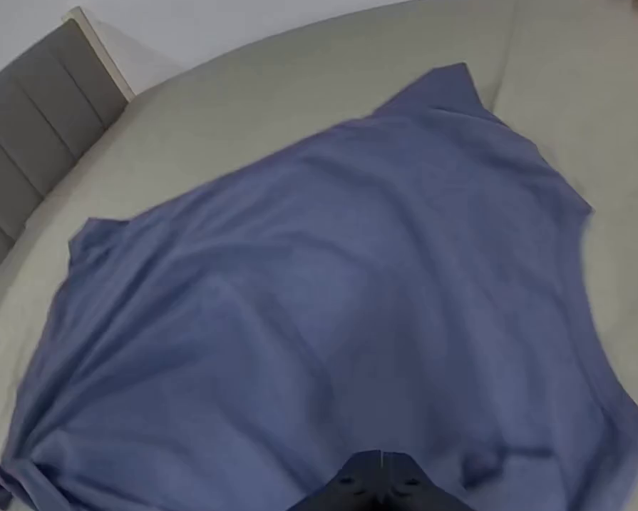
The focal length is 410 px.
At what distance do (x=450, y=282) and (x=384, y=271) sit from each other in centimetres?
5.2

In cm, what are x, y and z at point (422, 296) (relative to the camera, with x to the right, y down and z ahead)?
(7.4, 2.9, 28.2)

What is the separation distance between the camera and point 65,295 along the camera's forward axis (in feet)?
1.670

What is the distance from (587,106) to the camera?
14.57 inches

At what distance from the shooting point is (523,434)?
7.78 inches

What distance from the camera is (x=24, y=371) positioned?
45.2 cm

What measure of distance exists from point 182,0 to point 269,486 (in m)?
1.219

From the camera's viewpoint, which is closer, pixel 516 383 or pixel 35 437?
pixel 516 383

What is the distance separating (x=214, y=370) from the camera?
310mm

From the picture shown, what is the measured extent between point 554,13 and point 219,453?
0.835 m

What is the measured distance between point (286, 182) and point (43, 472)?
386mm

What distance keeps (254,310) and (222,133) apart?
16.39 inches

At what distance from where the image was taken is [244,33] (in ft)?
3.425

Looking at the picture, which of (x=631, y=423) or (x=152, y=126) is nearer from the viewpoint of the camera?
(x=631, y=423)

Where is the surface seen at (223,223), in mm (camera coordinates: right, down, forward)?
(-103, -35, 430)

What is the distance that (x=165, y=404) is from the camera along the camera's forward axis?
1.002 feet

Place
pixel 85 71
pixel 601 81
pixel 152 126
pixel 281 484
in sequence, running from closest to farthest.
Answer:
pixel 281 484 → pixel 601 81 → pixel 152 126 → pixel 85 71

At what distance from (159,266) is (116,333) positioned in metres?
0.086

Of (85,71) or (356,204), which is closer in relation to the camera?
(356,204)

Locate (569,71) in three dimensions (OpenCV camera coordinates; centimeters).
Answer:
(31.6, -24.9, 42.9)

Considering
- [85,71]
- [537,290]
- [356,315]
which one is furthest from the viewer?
[85,71]

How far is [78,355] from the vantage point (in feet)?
1.293

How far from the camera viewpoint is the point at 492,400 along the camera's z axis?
219mm
